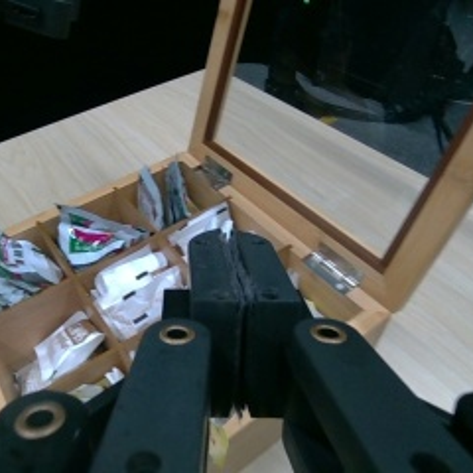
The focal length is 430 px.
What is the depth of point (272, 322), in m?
0.077
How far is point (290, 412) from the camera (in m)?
0.076
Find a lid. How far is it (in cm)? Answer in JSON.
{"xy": [375, 225], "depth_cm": 27.5}
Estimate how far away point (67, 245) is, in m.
0.339
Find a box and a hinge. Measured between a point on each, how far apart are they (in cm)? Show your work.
Box: pixel (359, 280), depth ≈ 28.2 cm
Hinge: pixel (326, 263), depth ≈ 29.7 cm
Gap in the image plane ≈ 2.0 cm
Depth gap = 29.7 - 28.2 = 1.5 cm
Straight-line distance = √(gap in the image plane² + depth gap²) = √(2.0² + 1.5²) = 2.5 cm
